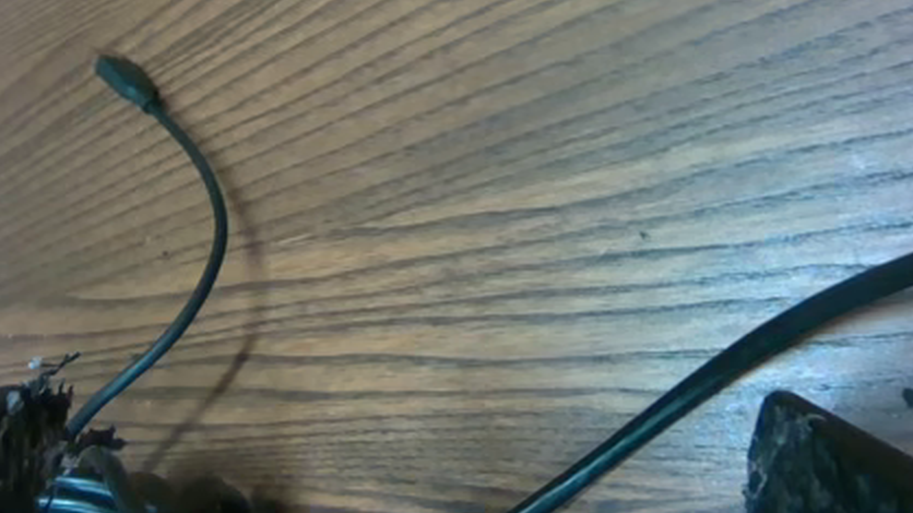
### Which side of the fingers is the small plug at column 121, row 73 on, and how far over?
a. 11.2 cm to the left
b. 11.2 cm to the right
a

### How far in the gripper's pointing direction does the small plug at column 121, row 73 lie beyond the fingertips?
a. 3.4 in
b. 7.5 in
b

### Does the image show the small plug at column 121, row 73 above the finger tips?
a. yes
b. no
a

